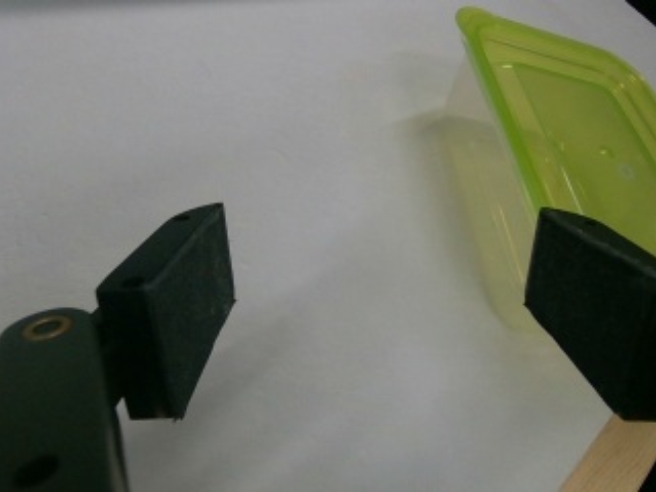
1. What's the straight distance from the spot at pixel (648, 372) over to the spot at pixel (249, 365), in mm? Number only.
103
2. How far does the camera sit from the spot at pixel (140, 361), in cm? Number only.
7.5
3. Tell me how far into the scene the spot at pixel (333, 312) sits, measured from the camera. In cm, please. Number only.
15.6
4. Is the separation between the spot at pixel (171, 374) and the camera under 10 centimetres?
Yes.
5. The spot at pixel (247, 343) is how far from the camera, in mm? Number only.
141
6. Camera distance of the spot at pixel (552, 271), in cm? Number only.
9.7
